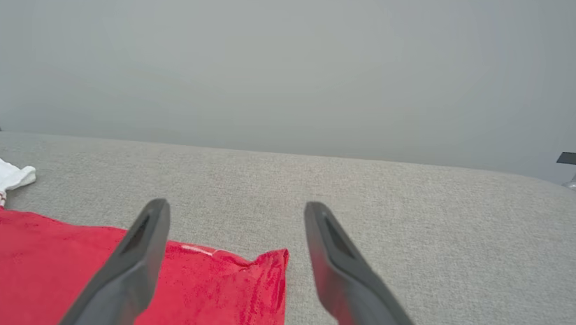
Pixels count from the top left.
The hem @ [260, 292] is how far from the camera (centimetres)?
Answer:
The hem @ [260, 292] sits about 24.3 centimetres away.
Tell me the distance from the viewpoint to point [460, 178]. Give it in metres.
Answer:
About 0.411 metres from the camera.
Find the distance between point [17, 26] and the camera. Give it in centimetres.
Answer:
56.8 centimetres or so.
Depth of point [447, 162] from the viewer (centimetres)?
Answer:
61.5 centimetres from the camera.
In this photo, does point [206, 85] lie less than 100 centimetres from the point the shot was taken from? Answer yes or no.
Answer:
Yes
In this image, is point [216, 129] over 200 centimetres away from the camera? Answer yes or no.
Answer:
No
